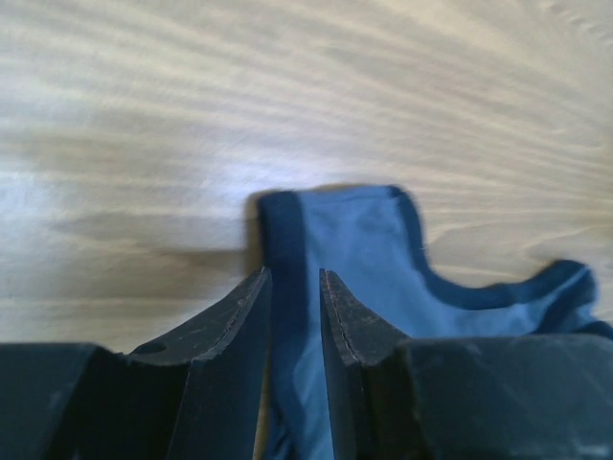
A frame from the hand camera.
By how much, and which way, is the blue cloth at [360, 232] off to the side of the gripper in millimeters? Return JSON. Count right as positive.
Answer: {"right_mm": 33}
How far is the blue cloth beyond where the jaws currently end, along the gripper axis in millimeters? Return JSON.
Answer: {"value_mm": 45}
